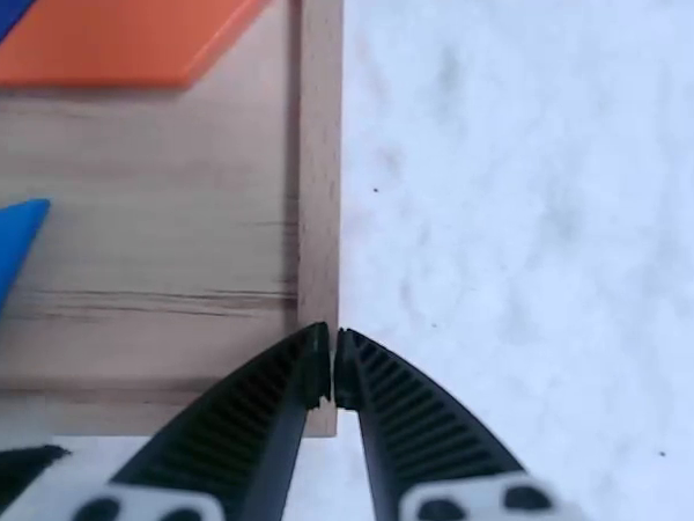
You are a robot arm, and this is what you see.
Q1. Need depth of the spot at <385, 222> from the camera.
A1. 5.3 in

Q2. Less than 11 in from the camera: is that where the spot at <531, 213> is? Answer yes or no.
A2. yes

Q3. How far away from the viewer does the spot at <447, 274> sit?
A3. 5.4 in

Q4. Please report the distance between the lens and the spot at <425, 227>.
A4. 5.3 in

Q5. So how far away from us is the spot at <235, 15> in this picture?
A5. 4.7 in

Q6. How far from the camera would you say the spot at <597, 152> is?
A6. 5.2 in

